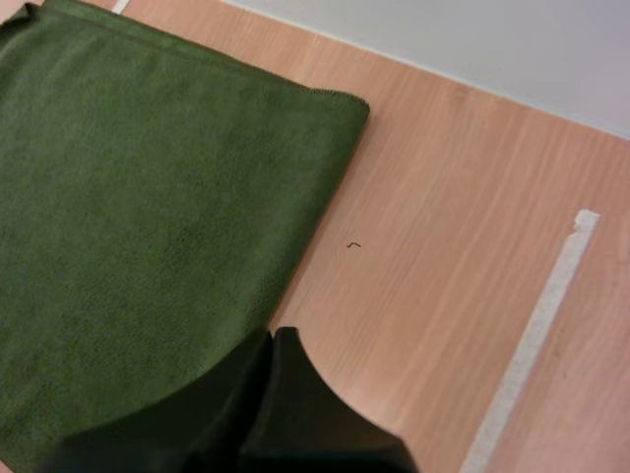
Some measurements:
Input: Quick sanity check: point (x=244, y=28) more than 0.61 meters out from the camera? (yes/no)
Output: No
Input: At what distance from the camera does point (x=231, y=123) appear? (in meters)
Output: Estimated at 0.309 meters.
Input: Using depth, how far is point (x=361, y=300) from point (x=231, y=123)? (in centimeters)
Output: Approximately 17.5 centimeters.
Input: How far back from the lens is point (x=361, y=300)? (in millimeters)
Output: Depth: 261 millimeters.
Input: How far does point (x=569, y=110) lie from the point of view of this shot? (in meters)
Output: 0.261 meters or so.
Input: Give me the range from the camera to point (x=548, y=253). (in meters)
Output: Its depth is about 0.247 meters.
